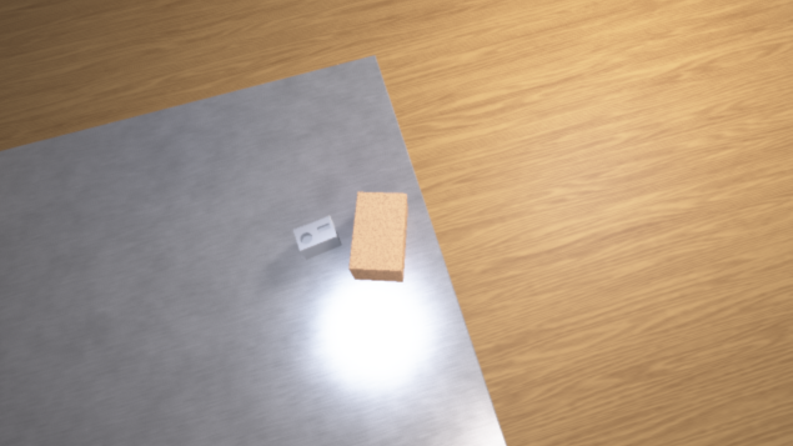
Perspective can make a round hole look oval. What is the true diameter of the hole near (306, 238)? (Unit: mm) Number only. 21
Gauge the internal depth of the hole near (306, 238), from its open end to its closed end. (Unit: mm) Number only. 13
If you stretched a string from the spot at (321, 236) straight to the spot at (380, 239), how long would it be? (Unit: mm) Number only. 105
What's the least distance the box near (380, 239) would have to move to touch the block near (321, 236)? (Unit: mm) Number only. 30
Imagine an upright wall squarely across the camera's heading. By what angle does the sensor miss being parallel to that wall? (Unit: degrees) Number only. 67
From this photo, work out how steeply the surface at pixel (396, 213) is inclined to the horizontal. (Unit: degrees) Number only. 0
